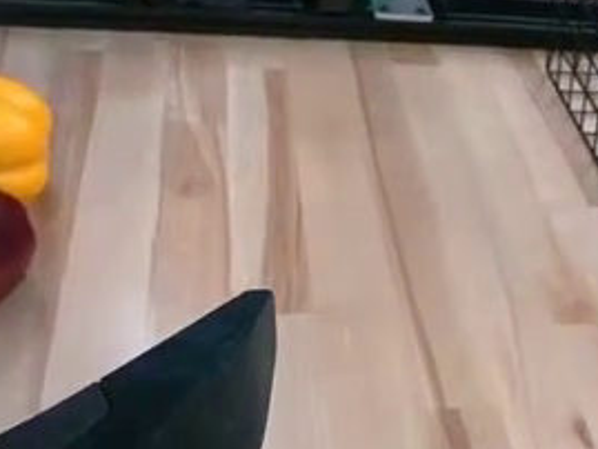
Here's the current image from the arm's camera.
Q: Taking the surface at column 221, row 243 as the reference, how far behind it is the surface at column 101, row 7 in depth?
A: 14.3 centimeters, approximately.
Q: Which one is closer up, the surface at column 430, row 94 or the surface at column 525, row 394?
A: I'd say the surface at column 525, row 394.
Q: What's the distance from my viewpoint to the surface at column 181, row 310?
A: Around 39.6 centimeters.
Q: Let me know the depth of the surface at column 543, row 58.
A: Approximately 61.1 centimeters.
